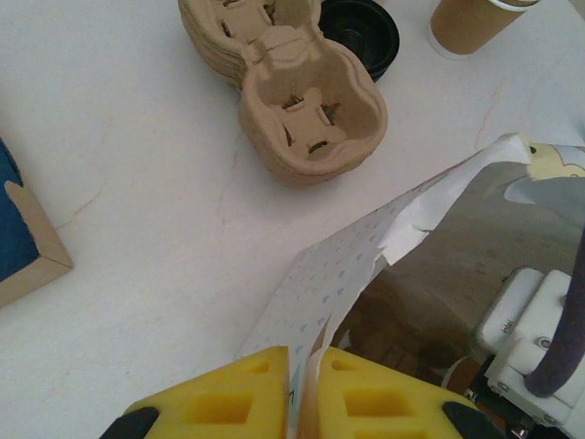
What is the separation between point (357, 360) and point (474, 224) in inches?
4.21

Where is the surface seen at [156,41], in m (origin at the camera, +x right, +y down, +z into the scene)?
(-0.133, -0.174, 0.373)

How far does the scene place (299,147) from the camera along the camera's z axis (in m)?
0.332

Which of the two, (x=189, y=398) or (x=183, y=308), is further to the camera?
(x=183, y=308)

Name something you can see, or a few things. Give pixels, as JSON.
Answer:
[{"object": "white paper bag", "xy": [322, 282]}]

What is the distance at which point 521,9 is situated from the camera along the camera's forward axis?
356 millimetres

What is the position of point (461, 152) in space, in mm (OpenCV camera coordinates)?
(184, -73, 414)

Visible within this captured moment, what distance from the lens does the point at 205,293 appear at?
1.061 ft

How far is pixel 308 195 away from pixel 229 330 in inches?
5.57

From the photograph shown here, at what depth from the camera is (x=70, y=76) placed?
0.346m

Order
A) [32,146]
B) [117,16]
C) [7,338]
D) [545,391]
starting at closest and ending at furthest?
[545,391] < [7,338] < [32,146] < [117,16]

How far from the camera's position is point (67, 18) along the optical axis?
360 millimetres

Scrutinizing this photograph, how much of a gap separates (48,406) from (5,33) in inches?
12.68

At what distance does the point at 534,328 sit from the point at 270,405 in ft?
0.379

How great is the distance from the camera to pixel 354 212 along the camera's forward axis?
370 mm

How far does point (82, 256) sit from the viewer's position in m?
0.311

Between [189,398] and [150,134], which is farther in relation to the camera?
[150,134]

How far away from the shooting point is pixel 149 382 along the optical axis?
0.977 feet
